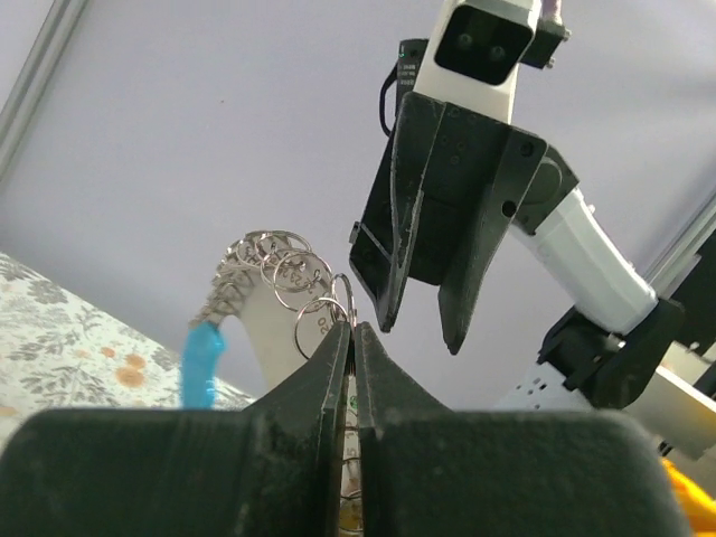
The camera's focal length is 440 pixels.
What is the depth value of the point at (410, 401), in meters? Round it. Roughly 0.08m.
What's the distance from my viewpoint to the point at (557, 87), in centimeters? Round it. Approximately 70cm.
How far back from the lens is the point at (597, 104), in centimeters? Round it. Its depth is about 71cm.
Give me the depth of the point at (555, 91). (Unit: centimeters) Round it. Maybe 70cm.
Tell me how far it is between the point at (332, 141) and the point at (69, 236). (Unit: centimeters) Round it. roughly 48cm
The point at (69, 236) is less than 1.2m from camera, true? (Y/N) Y.
